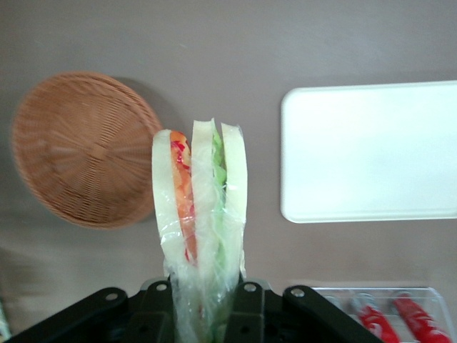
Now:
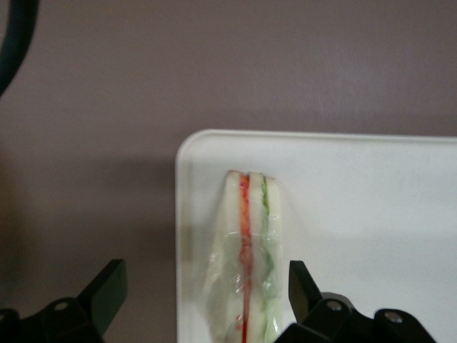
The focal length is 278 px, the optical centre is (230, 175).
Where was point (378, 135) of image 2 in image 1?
[385, 83]
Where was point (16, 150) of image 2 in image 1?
[188, 106]
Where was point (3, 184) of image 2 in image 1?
[180, 126]
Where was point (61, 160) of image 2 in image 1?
[213, 110]
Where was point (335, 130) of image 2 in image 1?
[363, 82]
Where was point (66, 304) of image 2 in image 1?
on the gripper
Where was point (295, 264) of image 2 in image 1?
on the gripper
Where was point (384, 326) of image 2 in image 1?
on the gripper
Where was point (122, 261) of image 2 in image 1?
on the gripper
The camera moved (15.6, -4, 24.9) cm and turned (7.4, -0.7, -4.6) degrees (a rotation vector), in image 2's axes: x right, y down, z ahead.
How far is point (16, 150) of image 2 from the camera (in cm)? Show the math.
Same point in image 1: (188, 106)
Lens distortion: small
With the camera's turn undone = (188, 106) rotated by (-7.4, 0.7, 4.6) degrees = (197, 140)
Parallax in x = 197 - 16 = 181 px
Pixels from centre = 197 - 230 = -33 px
Depth = (focal length * move right - pixels from centre * move ahead) / parallax = (278 * 15.6 - (-33) * 24.9) / 181 = (4336.8 - (-821.7)) / 181 = 5158.5 / 181 = 28.5 cm
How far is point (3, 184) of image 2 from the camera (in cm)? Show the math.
Same point in image 1: (180, 126)
Lens distortion: small
With the camera's turn undone = (180, 126) rotated by (-7.4, 0.7, 4.6) degrees = (187, 159)
Parallax in x = 187 - 3 = 184 px
Pixels from centre = 187 - 230 = -43 px
Depth = (focal length * move right - pixels from centre * move ahead) / parallax = (278 * 15.6 - (-43) * 24.9) / 184 = (4336.8 - (-1070.7)) / 184 = 5407.5 / 184 = 29.4 cm
